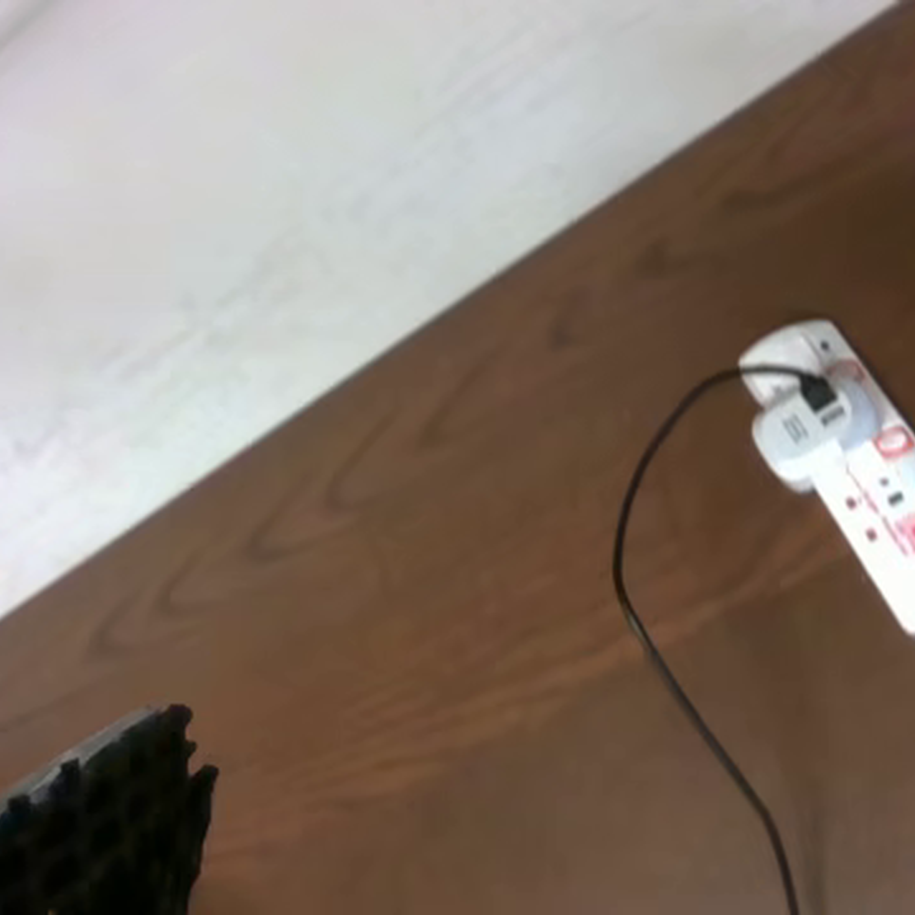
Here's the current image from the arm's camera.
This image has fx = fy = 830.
left or right of the jaws: the white adapter near x=840, y=446
=> right
Along the line the hand is pointing, how far ahead of the fingertips does the white adapter near x=840, y=446 lie in millimetres? Just the number.
=> 361
